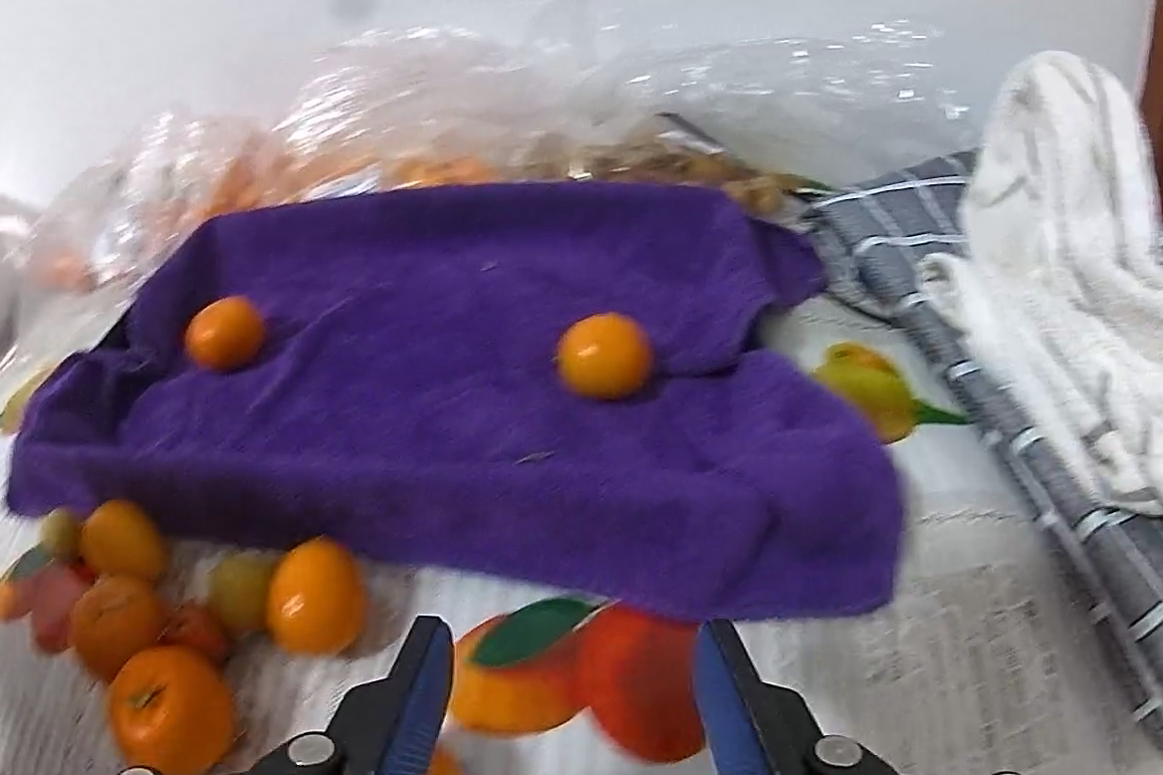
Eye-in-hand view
Placing a thin print of this photo face up on a lightbox and looking down, which side would the purple towel at pixel [400, 416] appear on: right or left?
Answer:
left
Is the statement that the purple towel at pixel [400, 416] outsizes the small orange at pixel [605, 354] in real life untrue?
Answer:
no
